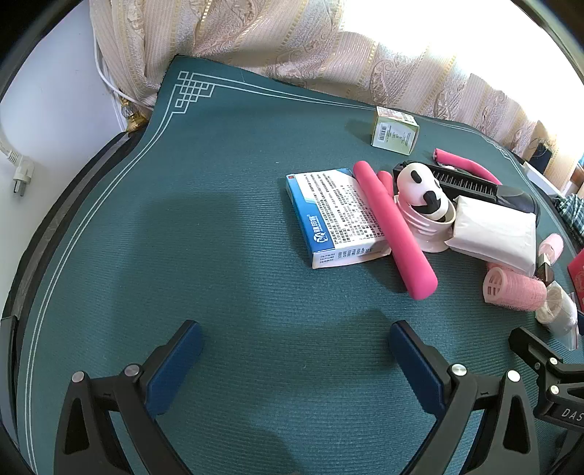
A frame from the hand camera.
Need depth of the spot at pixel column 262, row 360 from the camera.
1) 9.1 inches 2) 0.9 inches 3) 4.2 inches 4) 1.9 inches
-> 3
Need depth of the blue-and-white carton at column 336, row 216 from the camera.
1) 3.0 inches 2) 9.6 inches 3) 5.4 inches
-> 3
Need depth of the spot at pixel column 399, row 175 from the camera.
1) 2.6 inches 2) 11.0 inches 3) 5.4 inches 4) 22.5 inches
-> 3
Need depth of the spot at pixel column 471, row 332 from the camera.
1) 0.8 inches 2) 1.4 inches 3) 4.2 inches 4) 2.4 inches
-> 3
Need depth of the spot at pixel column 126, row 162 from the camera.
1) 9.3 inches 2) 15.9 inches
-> 1
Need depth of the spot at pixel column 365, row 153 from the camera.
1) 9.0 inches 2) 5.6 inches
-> 1
